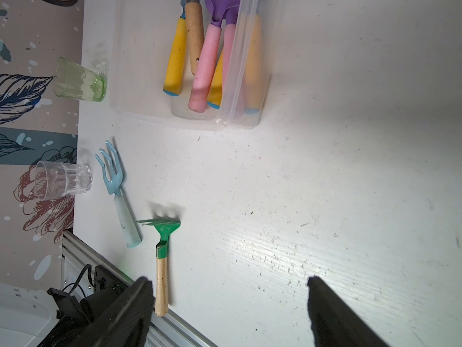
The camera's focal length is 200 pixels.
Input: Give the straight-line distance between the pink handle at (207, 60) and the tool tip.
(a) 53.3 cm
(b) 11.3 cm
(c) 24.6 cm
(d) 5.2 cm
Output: (c)
